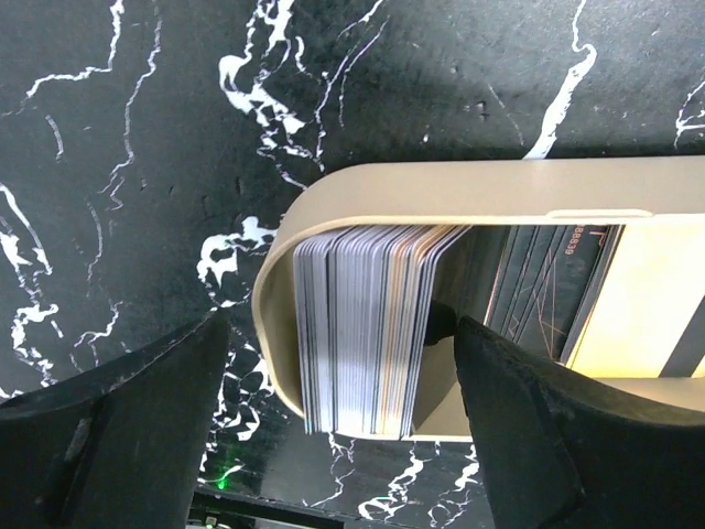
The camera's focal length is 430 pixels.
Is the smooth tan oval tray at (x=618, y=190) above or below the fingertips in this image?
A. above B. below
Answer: A
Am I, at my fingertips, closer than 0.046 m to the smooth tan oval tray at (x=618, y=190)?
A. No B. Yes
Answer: A
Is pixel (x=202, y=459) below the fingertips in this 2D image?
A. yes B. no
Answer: A
